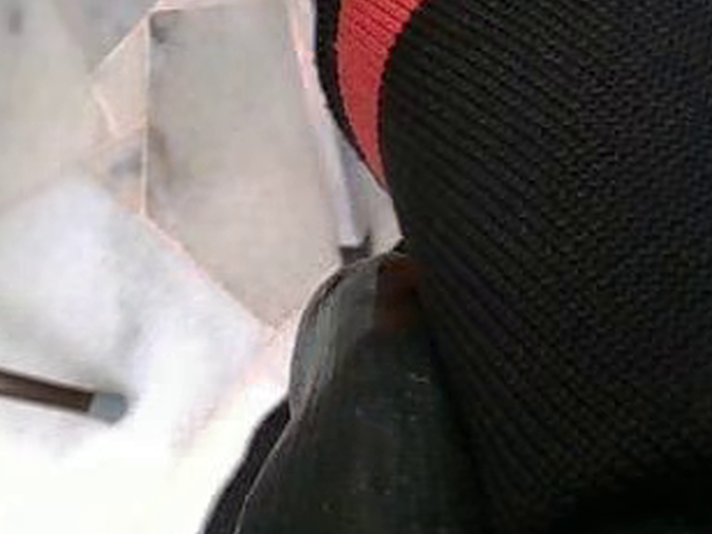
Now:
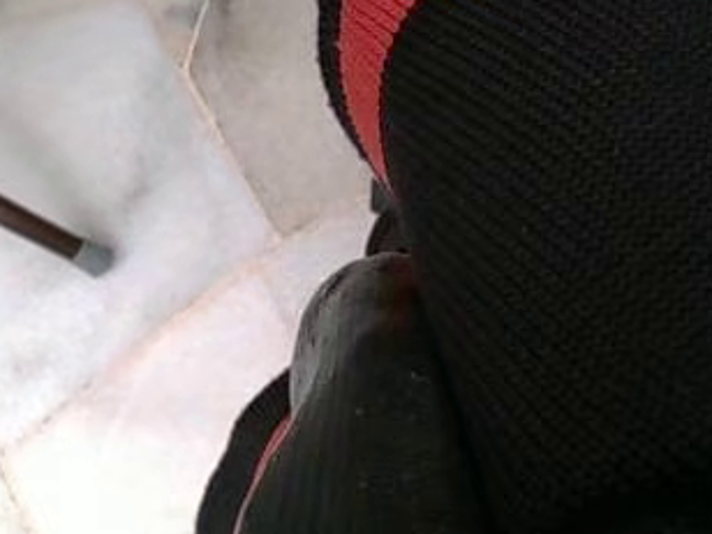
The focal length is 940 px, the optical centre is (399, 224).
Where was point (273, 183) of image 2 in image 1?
[251, 283]
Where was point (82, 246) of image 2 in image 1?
[93, 397]
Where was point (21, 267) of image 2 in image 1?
[41, 439]
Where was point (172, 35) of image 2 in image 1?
[122, 189]
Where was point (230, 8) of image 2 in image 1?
[166, 148]
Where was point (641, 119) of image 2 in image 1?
on the gripper
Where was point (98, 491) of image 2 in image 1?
out of view
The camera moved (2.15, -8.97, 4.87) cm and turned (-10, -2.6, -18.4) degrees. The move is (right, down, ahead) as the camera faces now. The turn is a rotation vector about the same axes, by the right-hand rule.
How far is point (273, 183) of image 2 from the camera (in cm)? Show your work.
Match in image 1: (251, 283)
Lens distortion: small
Corrected for the turn = (251, 283) rotated by (10, 2.6, 18.4) degrees = (308, 78)
Parallax in y = 78 − 183 = -105 px
Pixels from centre = 78 − 224 = -146 px
Depth = (focal length × move down − pixels from centre × move ahead) ÷ parallax = (940 × (-8.97) − (-146) × 4.87) ÷ (-105) = (-8431.8 − (-711.02)) ÷ (-105) = -7720.78 ÷ (-105) = 73.5 cm
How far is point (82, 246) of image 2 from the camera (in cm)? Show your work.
Match in image 1: (93, 397)
Lens distortion: small
Corrected for the turn = (93, 397) rotated by (10, 2.6, 18.4) degrees = (129, 137)
Parallax in y = 137 − 246 = -109 px
Pixels from centre = 137 − 224 = -87 px
Depth = (focal length × move down − pixels from centre × move ahead) ÷ parallax = (940 × (-8.97) − (-87) × 4.87) ÷ (-109) = (-8431.8 − (-423.69)) ÷ (-109) = -8008.11 ÷ (-109) = 73.5 cm
